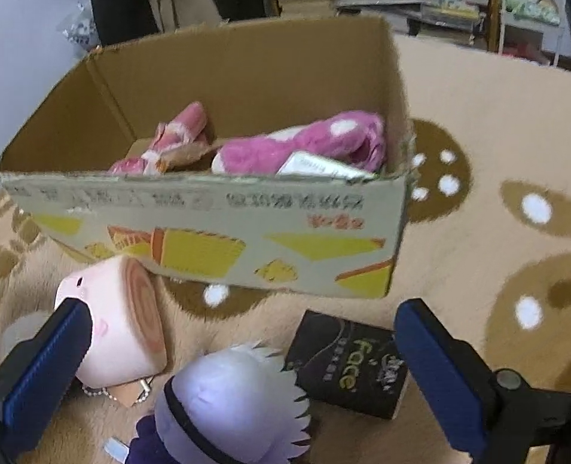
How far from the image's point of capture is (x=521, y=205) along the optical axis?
23.6 centimetres

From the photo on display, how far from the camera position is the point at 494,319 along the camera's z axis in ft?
0.64

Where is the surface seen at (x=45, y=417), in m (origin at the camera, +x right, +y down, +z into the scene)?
(-0.055, 0.046, 0.066)

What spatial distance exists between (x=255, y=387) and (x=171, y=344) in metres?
0.09

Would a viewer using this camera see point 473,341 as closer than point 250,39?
Yes

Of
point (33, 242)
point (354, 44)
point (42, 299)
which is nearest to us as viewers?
point (354, 44)

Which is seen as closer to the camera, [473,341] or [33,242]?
[473,341]

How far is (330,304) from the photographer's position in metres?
0.22

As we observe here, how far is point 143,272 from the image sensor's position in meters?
0.23

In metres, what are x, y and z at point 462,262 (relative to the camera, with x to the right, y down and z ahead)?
(0.116, 0.022, 0.222)

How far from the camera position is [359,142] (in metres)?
0.22

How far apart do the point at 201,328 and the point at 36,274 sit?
0.17 metres

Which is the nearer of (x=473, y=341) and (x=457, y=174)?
(x=473, y=341)

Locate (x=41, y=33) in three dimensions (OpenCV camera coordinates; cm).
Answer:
(-77.2, -62.7, 85.9)

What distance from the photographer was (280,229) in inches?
6.73

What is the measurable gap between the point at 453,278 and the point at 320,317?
91 millimetres

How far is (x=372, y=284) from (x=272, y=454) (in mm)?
107

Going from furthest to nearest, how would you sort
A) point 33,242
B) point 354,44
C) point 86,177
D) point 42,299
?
point 33,242 > point 42,299 > point 354,44 > point 86,177

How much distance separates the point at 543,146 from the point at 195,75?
1.017 feet

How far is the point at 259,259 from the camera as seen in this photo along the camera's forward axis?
200 mm

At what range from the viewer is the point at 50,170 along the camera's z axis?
0.24 meters

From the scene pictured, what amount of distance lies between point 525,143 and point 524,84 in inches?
4.57

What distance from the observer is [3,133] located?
886 mm
